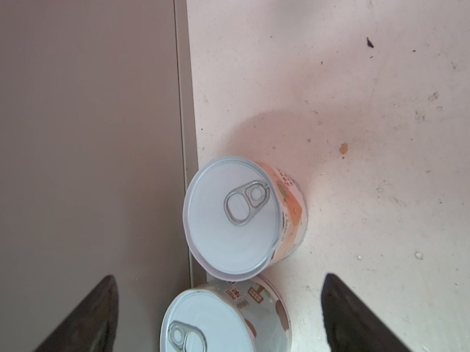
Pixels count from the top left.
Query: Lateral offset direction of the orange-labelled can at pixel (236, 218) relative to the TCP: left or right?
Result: right
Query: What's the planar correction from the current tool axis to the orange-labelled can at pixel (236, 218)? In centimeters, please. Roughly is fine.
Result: 2 to the right / 4 down
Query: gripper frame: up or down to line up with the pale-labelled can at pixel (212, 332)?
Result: down
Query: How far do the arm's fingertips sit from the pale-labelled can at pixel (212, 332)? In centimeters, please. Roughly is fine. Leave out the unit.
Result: 10
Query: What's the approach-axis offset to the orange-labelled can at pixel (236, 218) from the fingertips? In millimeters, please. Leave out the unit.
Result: 72
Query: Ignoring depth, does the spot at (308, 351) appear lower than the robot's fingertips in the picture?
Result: yes
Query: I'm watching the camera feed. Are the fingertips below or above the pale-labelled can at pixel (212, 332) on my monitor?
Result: above
